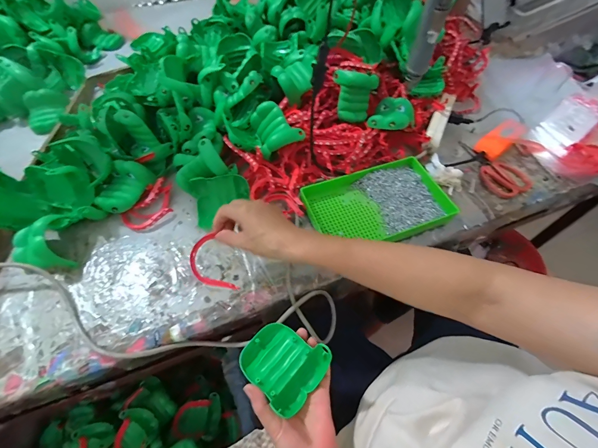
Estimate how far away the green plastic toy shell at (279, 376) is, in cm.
38.7
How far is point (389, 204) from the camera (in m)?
0.53
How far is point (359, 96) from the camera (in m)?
0.60
